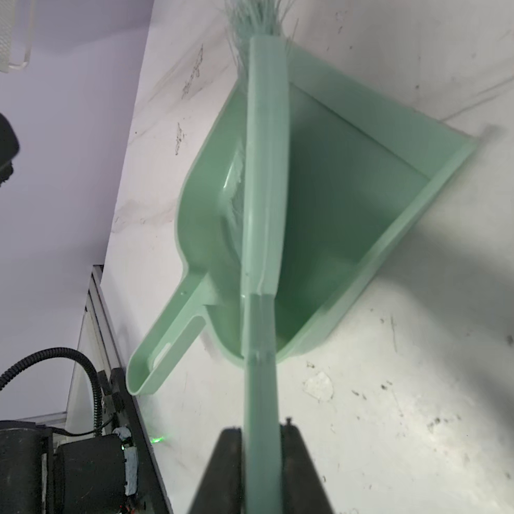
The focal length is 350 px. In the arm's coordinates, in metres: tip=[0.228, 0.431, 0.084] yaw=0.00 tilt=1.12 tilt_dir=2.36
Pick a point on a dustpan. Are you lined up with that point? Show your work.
Dustpan: at (374, 159)
Going straight down, the gripper lands at: (392, 411)
Error right in the picture ≈ 0.005 m (as if seen from straight overhead; perspective puts the point's pixel left of the landing spot)
Error up in the picture ≈ 0.092 m
Picture right, in the arm's axes = (cos(yaw), sin(yaw)) = (cos(0.00), sin(0.00)) = (1.000, 0.000)
Picture up, in the arm's axes = (-sin(yaw), cos(yaw)) = (0.000, 1.000)
Move = error right × picture right + error up × picture up = 0.005 × (1.000, 0.000) + 0.092 × (0.000, 1.000) = (0.005, 0.092) m
New position = tip + move = (0.228, 0.431) + (0.005, 0.092) = (0.233, 0.523) m
Length of the move = √(0.005² + 0.092²) = 0.092 m
Lined up (within 0.02 m)? 0.092 ≥ 0.02, so no
